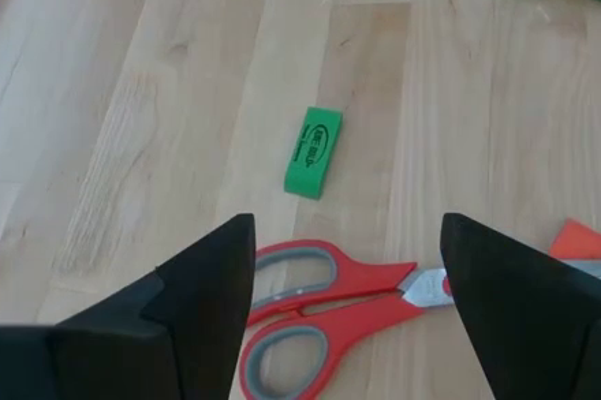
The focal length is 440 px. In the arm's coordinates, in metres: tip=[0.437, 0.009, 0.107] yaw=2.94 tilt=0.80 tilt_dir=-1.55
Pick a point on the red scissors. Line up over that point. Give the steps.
Red scissors: pixel (389, 298)
Where the gripper would land: (383, 290)
Error right in the picture ≈ 0.003 m
Error up in the picture ≈ -0.004 m
Picture right, in the arm's axes = (cos(yaw), sin(yaw)) = (cos(2.94), sin(2.94)) = (-0.980, 0.200)
Picture up, in the arm's axes = (-sin(yaw), cos(yaw)) = (-0.200, -0.980)
Move = error right × picture right + error up × picture up = 0.003 × (-0.980, 0.200) + (-0.004) × (-0.200, -0.980) = (-0.002, 0.005) m
Goal = tip + move = (0.437, 0.009) + (-0.002, 0.005) = (0.435, 0.014) m
Distance to move = √((-0.002)² + 0.005²) = 0.005 m
Lined up already (within 0.02 m)? 0.005 < 0.02, so yes
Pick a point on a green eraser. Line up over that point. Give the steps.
Green eraser: pixel (314, 153)
Where the gripper would land: (383, 290)
Error right in the picture ≈ -0.031 m
Error up in the picture ≈ 0.071 m
Picture right, in the arm's axes = (cos(yaw), sin(yaw)) = (cos(2.94), sin(2.94)) = (-0.980, 0.200)
Picture up, in the arm's axes = (-sin(yaw), cos(yaw)) = (-0.200, -0.980)
Move = error right × picture right + error up × picture up = -0.031 × (-0.980, 0.200) + 0.071 × (-0.200, -0.980) = (0.016, -0.076) m
Goal = tip + move = (0.437, 0.009) + (0.016, -0.076) = (0.453, -0.067) m
Distance to move = √(0.016² + (-0.076)²) = 0.078 m
Lined up already (within 0.02 m)? 0.078 ≥ 0.02, so no
